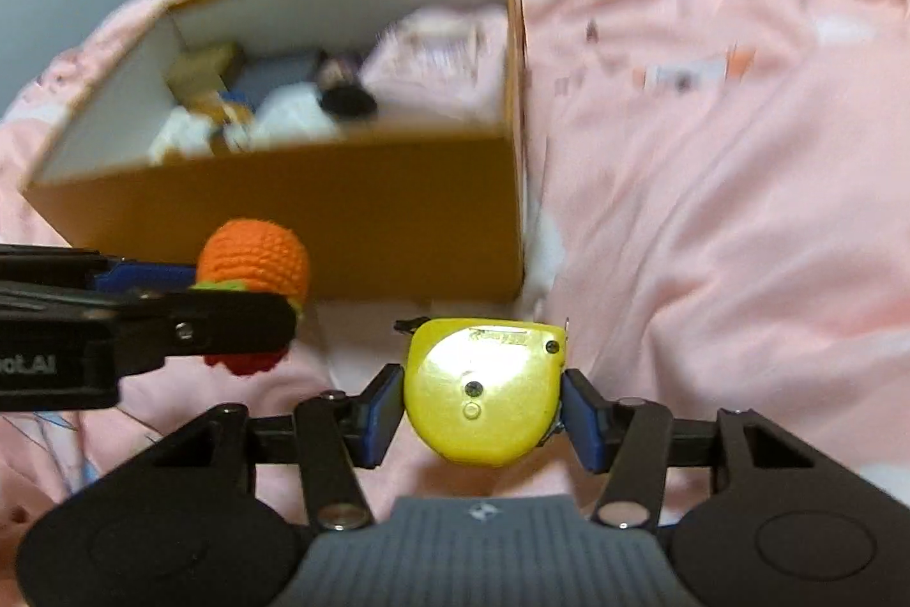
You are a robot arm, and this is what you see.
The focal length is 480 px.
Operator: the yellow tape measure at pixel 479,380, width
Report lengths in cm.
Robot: Roughly 4.1 cm.
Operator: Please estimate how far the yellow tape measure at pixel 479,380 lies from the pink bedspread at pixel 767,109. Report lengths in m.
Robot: Roughly 0.165 m.
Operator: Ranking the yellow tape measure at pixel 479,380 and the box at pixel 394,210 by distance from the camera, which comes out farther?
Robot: The box.
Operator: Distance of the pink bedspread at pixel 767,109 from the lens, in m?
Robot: Roughly 0.173 m.
